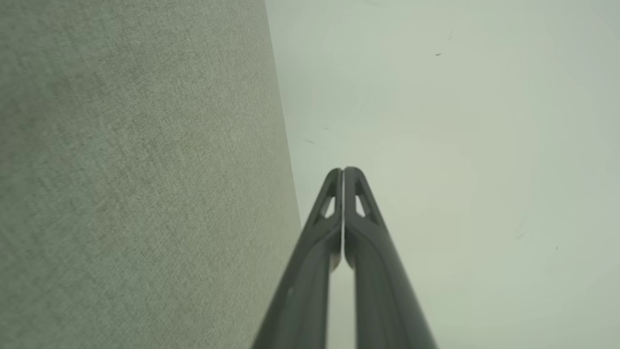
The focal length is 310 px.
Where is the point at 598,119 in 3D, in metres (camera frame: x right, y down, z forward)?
(0.460, -0.088, 0.437)

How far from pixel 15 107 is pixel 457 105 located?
50.2 centimetres

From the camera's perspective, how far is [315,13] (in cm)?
45.8

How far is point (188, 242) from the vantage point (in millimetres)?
219

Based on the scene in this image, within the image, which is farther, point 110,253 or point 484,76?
point 484,76

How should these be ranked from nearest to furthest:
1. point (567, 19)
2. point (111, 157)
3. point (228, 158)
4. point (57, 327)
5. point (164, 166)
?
point (57, 327), point (111, 157), point (164, 166), point (228, 158), point (567, 19)

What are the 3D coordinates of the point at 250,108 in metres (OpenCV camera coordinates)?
(-0.060, -0.068, 0.326)

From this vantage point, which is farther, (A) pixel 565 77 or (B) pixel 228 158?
(A) pixel 565 77

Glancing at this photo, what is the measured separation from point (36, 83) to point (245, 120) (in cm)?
19.6

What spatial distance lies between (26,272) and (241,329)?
0.22 metres

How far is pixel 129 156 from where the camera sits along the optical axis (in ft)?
0.55

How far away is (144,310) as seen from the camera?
7.20 inches

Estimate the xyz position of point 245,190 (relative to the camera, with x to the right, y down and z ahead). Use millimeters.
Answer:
(-62, 15, 313)

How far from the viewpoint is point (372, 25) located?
17.62 inches

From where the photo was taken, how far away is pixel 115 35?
0.16 metres

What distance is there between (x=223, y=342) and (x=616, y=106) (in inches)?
24.64

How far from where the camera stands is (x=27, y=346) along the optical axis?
12.6 cm

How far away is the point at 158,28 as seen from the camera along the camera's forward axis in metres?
0.19

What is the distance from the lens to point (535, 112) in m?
0.45

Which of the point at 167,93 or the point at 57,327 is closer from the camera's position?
the point at 57,327

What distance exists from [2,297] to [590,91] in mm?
645

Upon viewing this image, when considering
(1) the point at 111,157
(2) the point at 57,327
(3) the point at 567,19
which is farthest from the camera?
(3) the point at 567,19

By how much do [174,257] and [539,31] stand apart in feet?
1.73
